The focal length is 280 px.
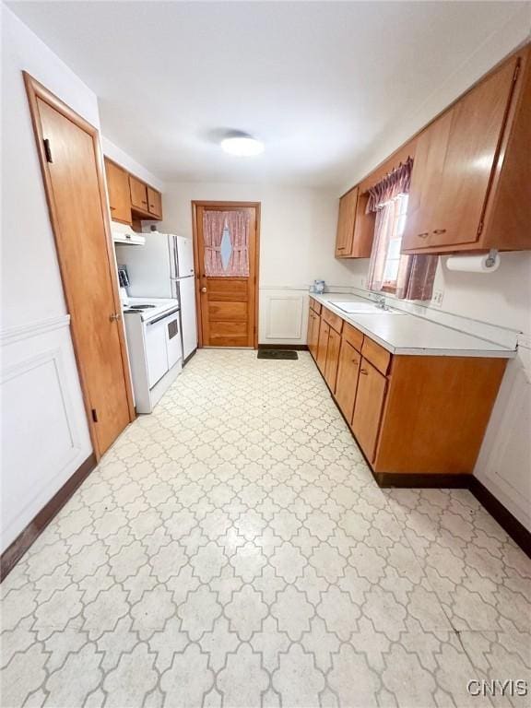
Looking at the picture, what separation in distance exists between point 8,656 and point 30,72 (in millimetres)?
2425

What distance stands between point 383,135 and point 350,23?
49.6 inches

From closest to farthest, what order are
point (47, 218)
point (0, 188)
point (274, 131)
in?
point (0, 188), point (47, 218), point (274, 131)

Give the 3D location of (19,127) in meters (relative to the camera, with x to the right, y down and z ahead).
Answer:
(-1.10, -1.02, 1.25)

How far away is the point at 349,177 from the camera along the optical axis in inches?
130

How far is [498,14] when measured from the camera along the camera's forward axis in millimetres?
1166

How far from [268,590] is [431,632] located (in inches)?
25.1

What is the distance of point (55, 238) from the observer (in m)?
1.46

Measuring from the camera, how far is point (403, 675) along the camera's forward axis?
948 millimetres

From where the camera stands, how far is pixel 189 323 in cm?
376

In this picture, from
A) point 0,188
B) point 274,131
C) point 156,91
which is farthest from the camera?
point 274,131

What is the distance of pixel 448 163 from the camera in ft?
5.05

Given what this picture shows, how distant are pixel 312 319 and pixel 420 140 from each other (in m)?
2.37

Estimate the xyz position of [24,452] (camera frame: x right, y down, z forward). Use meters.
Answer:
(-1.15, 0.47, 1.33)

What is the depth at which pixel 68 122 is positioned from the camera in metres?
1.55

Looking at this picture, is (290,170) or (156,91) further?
(290,170)

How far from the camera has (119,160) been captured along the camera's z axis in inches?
104

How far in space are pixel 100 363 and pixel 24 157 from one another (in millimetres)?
1154

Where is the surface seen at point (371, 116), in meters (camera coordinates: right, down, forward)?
(0.75, -1.69, 1.98)

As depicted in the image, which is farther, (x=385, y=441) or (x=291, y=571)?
(x=385, y=441)

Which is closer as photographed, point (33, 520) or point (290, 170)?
point (33, 520)

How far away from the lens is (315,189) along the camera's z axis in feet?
12.4

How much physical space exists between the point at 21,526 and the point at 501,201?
2.69 m
